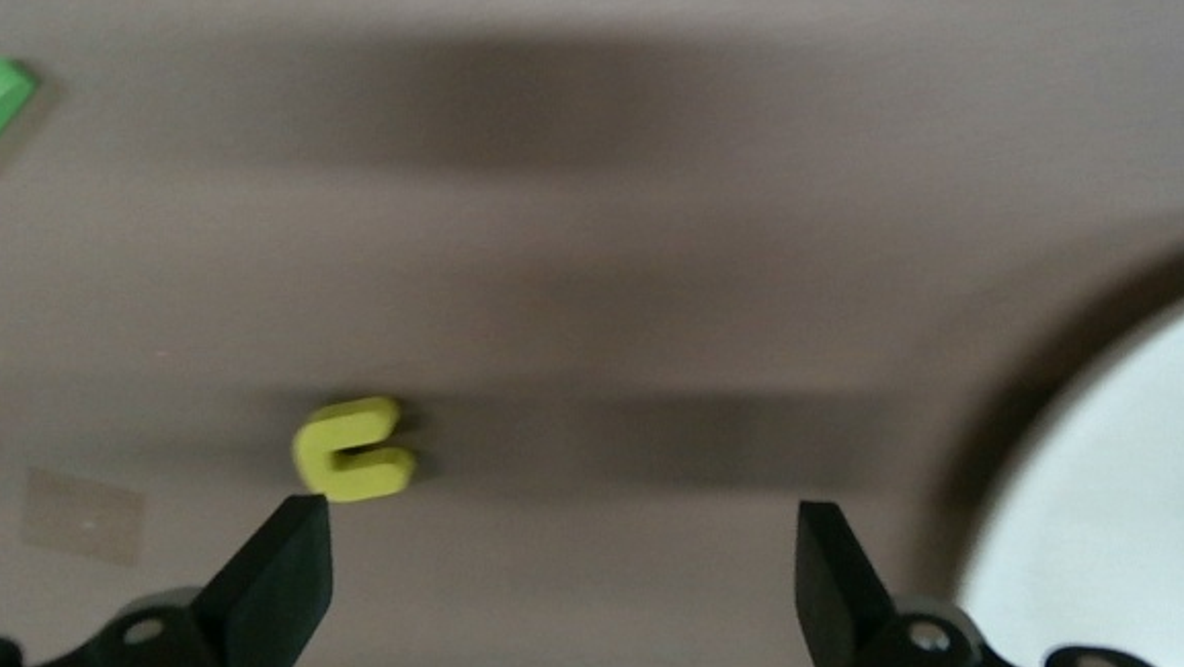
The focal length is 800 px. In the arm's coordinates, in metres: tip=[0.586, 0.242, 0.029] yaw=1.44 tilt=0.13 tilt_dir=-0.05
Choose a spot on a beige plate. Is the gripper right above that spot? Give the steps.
Beige plate: at (1113, 534)
Spot straight below the gripper: (576, 433)
Offset right in the picture ≈ 0.138 m
Offset up in the picture ≈ -0.028 m
Picture right, in the arm's axes = (cos(yaw), sin(yaw)) = (cos(1.44), sin(1.44)) = (0.130, 0.991)
Picture up, in the arm's axes = (-sin(yaw), cos(yaw)) = (-0.991, 0.130)
Move = offset right * picture right + offset up * picture up = 0.138 * (0.130, 0.991) + (-0.028) * (-0.991, 0.130) = (0.046, 0.133) m
Target = tip + move = (0.586, 0.242) + (0.046, 0.133) = (0.632, 0.375) m
Distance to move = sqrt(0.046^2 + 0.133^2) = 0.141 m
Lined up (within 0.02 m)? 0.141 >= 0.02, so no
